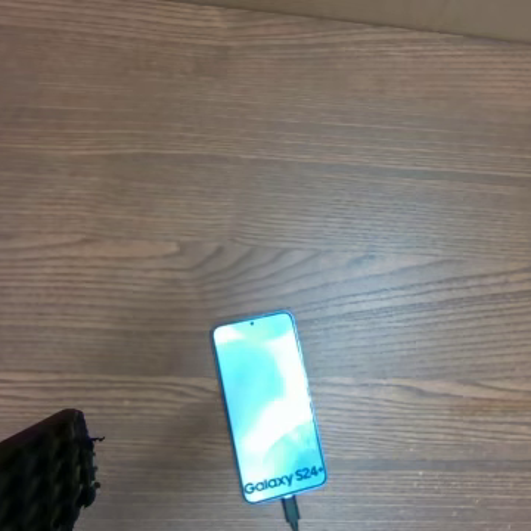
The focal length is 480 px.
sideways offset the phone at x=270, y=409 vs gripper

Left by 0.046 m

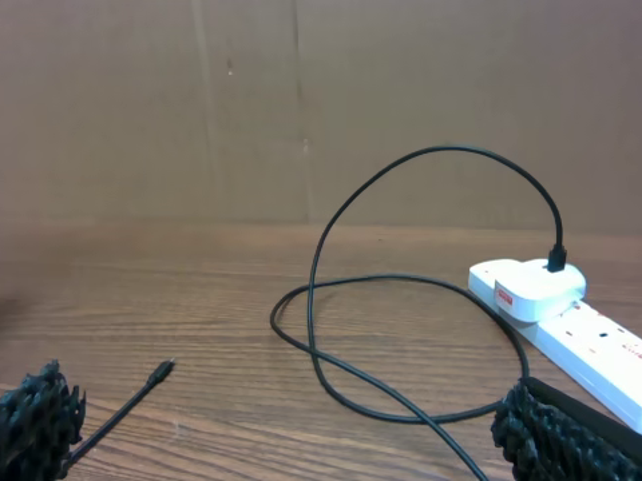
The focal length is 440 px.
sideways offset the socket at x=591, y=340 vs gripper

Right by 0.227 m

